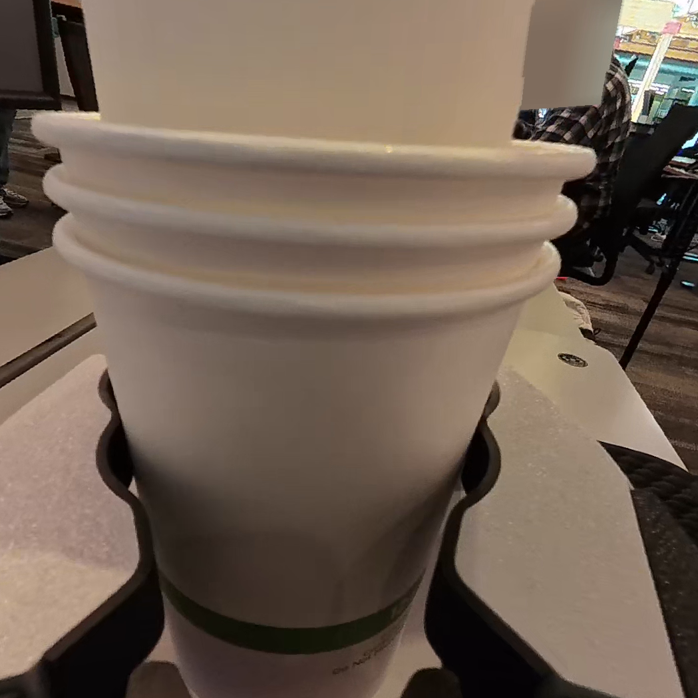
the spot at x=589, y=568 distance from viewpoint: 8 centimetres
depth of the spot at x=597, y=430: 54 centimetres
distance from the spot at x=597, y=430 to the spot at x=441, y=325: 53 centimetres
